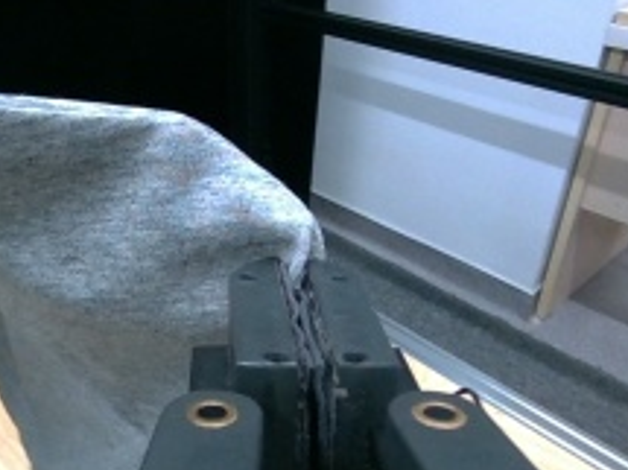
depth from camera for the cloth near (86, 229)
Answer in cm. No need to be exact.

Maybe 14 cm.

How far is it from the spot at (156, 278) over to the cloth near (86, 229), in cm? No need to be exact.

I get 2 cm.

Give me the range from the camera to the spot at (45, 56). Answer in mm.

Its depth is about 1353 mm.

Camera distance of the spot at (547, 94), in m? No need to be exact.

1.41 m or so.

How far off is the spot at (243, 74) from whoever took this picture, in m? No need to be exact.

Depth: 1.56 m.

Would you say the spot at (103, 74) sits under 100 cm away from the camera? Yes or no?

no

